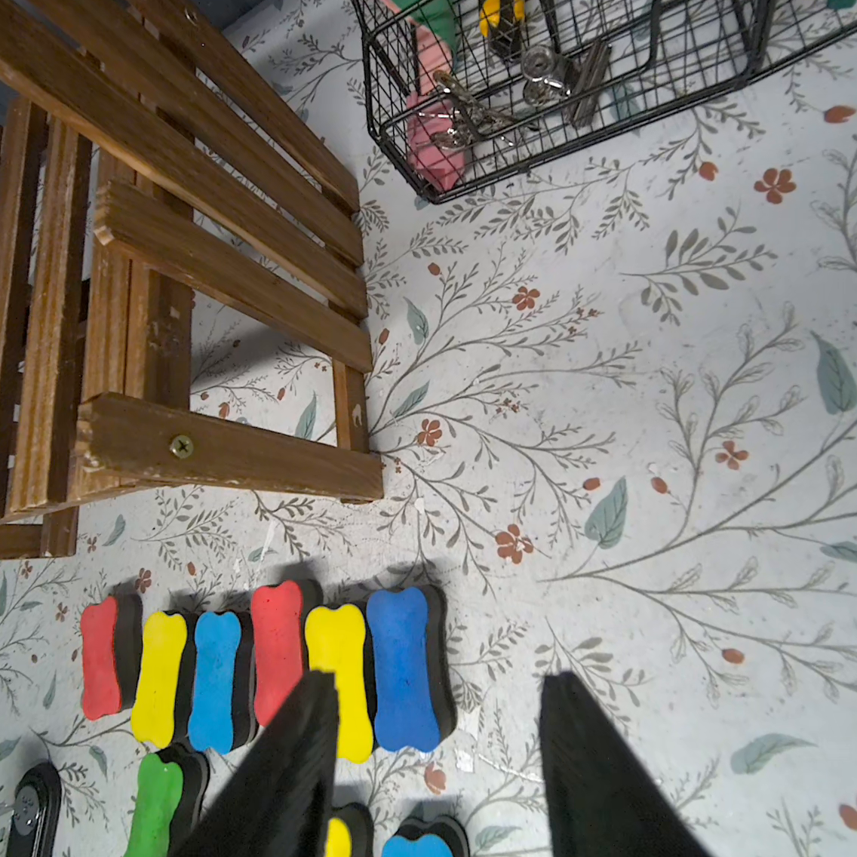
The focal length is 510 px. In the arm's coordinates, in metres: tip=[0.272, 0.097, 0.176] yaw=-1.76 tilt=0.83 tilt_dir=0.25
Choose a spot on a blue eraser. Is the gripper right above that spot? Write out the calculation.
Blue eraser: at (221, 723)
Spot straight below the gripper: (593, 613)
Error right in the image ≈ -0.212 m
Error up in the image ≈ -0.064 m
Image right, in the arm's axes = (cos(yaw), sin(yaw)) = (cos(-1.76), sin(-1.76)) = (-0.188, -0.982)
Image up, in the arm's axes = (-sin(yaw), cos(yaw)) = (0.982, -0.188)
Move = error right × image right + error up × image up = -0.212 × (-0.188, -0.982) + (-0.064) × (0.982, -0.188) = (-0.023, 0.220) m
Target = tip + move = (0.272, 0.097) + (-0.023, 0.220) = (0.249, 0.317) m
Length of the move = √((-0.023)² + 0.220²) = 0.221 m
Lined up (within 0.02 m)? 0.221 ≥ 0.02, so no
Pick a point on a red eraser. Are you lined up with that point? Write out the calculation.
Red eraser: at (281, 603)
Spot straight below the gripper: (593, 613)
Error right in the image ≈ -0.172 m
Error up in the image ≈ 0.000 m
Image right, in the arm's axes = (cos(yaw), sin(yaw)) = (cos(-1.76), sin(-1.76)) = (-0.188, -0.982)
Image up, in the arm's axes = (-sin(yaw), cos(yaw)) = (0.982, -0.188)
Move = error right × image right + error up × image up = -0.172 × (-0.188, -0.982) + 0.000 × (0.982, -0.188) = (0.032, 0.169) m
Target = tip + move = (0.272, 0.097) + (0.032, 0.169) = (0.304, 0.266) m
Length of the move = √(0.032² + 0.169²) = 0.172 m
Lined up (within 0.02 m)? 0.172 ≥ 0.02, so no
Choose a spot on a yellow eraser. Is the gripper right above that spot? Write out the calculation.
Yellow eraser: at (332, 626)
Spot straight below the gripper: (593, 613)
Error right in the image ≈ -0.136 m
Error up in the image ≈ -0.010 m
Image right, in the arm's axes = (cos(yaw), sin(yaw)) = (cos(-1.76), sin(-1.76)) = (-0.188, -0.982)
Image up, in the arm's axes = (-sin(yaw), cos(yaw)) = (0.982, -0.188)
Move = error right × image right + error up × image up = -0.136 × (-0.188, -0.982) + (-0.010) × (0.982, -0.188) = (0.016, 0.135) m
Target = tip + move = (0.272, 0.097) + (0.016, 0.135) = (0.288, 0.232) m
Length of the move = √(0.016² + 0.135²) = 0.136 m
Lined up (within 0.02 m)? 0.136 ≥ 0.02, so no
